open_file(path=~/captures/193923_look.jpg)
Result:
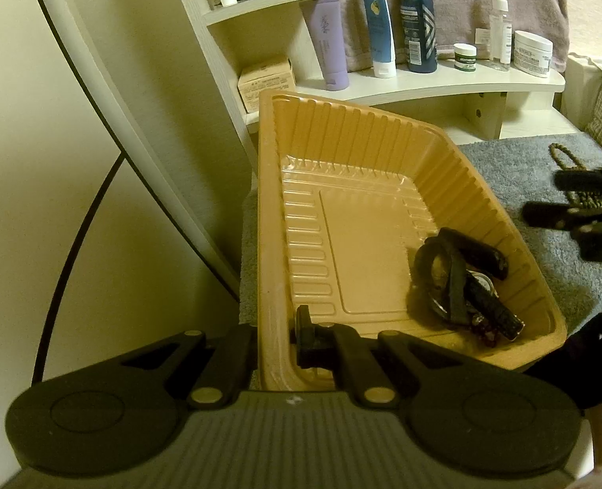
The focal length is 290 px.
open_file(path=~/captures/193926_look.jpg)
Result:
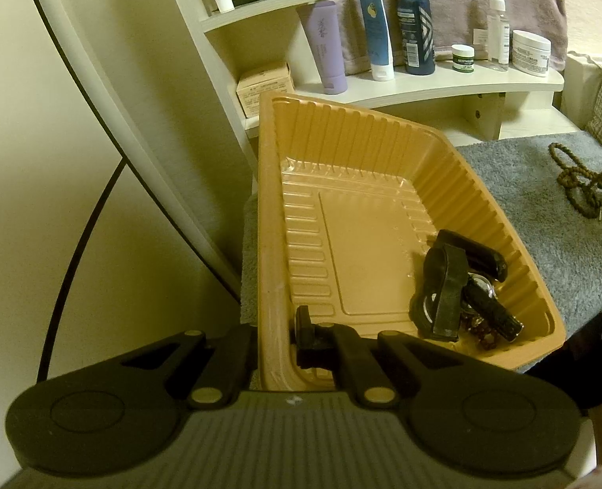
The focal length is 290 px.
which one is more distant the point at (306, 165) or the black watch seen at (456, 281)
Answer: The point at (306, 165).
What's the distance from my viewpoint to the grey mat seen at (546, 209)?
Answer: 24.6 cm.
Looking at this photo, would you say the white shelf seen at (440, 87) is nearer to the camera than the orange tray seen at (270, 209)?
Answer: No.
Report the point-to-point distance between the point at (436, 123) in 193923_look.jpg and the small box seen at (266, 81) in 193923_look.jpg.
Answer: 25.9 cm.
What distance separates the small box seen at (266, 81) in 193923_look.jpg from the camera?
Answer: 28.0 cm.
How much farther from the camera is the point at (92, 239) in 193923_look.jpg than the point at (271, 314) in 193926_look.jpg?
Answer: 13.4 cm.
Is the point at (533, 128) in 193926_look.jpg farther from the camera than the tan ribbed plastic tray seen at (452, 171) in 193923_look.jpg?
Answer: Yes.
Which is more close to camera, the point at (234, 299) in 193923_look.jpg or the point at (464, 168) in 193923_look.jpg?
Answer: The point at (464, 168) in 193923_look.jpg.
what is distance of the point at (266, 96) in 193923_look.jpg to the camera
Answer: 23.2 cm.
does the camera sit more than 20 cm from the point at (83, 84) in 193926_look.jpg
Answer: Yes.
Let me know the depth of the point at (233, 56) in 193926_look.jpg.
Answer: 30.2 cm.
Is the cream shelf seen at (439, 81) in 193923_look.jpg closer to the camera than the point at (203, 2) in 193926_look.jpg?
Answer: No.
